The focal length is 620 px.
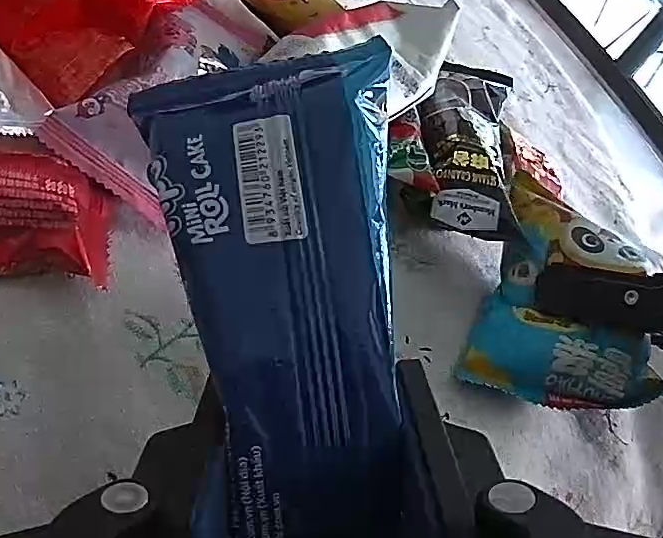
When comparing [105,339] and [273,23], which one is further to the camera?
[273,23]

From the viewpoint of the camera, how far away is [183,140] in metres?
0.093

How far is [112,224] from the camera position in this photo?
187 mm

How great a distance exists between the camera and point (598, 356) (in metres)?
0.203

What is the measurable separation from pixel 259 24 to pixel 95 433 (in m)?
0.224

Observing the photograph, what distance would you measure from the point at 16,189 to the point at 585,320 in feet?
0.617

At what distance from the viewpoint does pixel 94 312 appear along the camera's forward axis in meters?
0.167

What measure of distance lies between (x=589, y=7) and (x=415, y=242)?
2827 mm

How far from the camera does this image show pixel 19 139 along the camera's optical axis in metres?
0.171

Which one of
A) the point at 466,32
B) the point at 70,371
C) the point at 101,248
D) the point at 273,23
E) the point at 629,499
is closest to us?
the point at 70,371

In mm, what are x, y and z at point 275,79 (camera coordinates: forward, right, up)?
(94, -9, 30)

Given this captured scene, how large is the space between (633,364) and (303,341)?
0.152 metres

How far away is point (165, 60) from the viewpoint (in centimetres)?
21.8

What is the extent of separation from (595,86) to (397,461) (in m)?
2.467

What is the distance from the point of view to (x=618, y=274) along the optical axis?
0.201 metres

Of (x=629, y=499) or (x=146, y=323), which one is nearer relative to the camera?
(x=146, y=323)

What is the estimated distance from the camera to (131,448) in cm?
14.9

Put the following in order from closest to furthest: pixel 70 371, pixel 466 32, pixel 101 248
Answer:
pixel 70 371, pixel 101 248, pixel 466 32

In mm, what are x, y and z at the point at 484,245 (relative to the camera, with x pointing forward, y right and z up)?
(283, 71, 11)

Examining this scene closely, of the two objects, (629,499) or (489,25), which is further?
(489,25)

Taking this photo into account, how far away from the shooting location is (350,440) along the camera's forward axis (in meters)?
0.097

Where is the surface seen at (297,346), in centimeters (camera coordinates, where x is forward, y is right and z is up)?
(9.8, -0.5, -1.2)

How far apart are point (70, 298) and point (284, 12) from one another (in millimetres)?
184
